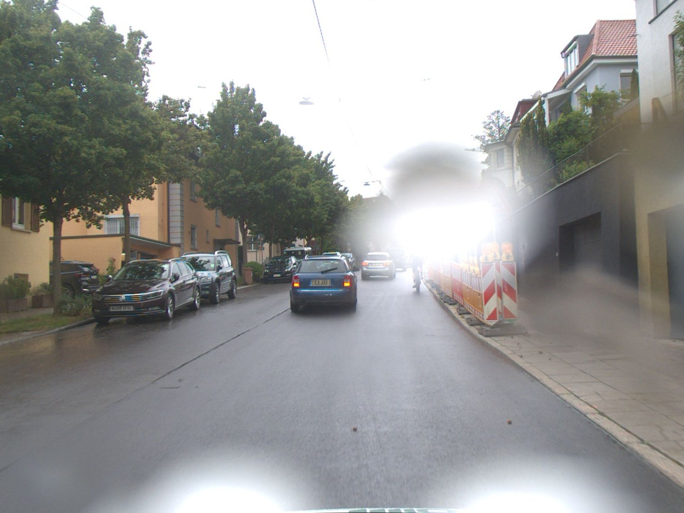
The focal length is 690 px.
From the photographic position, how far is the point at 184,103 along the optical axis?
80.5ft

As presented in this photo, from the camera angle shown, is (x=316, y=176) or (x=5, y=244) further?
(x=316, y=176)

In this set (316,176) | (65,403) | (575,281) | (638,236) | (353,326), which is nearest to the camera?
(65,403)

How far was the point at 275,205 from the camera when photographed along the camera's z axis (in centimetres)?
4358

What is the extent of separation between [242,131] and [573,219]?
25.8m

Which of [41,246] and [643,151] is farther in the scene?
[41,246]

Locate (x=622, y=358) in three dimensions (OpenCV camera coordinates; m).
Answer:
(3.82, 1.33, 9.29)

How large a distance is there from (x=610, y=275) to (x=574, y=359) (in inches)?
167

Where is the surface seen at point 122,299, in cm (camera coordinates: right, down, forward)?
(-520, 96, 1663)

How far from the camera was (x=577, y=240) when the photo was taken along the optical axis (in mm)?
16147

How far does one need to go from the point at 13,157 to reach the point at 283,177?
20.9 m

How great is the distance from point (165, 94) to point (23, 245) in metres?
7.67

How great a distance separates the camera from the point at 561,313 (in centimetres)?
1573

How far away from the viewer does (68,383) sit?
8.56 metres

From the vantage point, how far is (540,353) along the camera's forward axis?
10023 millimetres

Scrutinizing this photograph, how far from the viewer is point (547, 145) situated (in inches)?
1287

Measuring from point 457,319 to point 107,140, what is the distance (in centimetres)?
1001

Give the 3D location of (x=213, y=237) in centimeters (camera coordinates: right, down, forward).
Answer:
(-837, -121, 4555)

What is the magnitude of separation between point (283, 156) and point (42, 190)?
863 inches

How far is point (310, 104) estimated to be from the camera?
25333 millimetres

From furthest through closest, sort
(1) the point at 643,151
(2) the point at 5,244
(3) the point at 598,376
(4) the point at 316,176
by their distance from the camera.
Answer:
(4) the point at 316,176 → (2) the point at 5,244 → (1) the point at 643,151 → (3) the point at 598,376

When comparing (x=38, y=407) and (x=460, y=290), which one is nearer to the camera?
(x=38, y=407)

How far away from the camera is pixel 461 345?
1140cm
